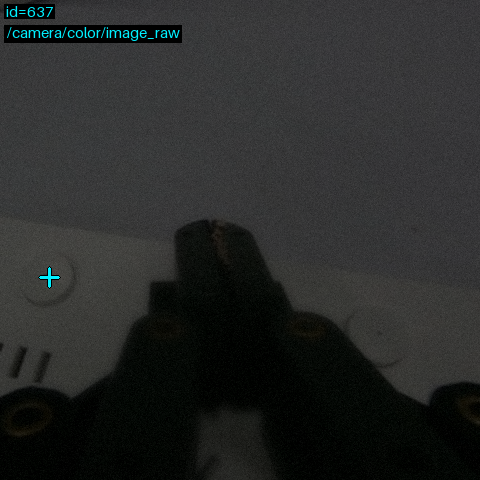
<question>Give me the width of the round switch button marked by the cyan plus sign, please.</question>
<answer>0.6 inches.</answer>
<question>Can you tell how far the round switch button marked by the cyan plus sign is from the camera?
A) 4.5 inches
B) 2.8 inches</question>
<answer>A) 4.5 inches</answer>
